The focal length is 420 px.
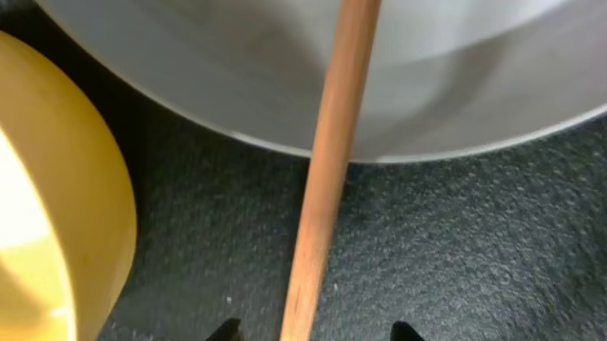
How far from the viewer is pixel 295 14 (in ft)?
0.338

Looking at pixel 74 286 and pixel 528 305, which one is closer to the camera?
pixel 74 286

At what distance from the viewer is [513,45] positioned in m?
0.093

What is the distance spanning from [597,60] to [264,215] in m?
0.087

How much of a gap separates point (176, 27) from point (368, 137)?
0.055 meters

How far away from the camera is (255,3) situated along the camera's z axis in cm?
10.4

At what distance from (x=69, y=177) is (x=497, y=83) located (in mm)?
92

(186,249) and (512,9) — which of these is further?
(186,249)

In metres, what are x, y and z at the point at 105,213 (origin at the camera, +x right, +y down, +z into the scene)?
(-0.045, 0.010, 0.096)

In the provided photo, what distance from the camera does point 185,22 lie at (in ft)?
0.345

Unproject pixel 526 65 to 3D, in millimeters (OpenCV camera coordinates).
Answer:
(48, -23, 90)

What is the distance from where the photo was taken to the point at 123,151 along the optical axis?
0.400ft

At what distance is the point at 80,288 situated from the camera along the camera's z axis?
8.2cm

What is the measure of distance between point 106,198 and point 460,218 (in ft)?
0.294

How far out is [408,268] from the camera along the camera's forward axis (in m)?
0.118

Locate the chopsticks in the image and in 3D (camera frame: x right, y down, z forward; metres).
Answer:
[332,150], at (0.006, -0.004, 0.083)

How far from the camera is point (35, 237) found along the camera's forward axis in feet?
0.430

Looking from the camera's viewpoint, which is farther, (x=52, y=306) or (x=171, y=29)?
(x=52, y=306)
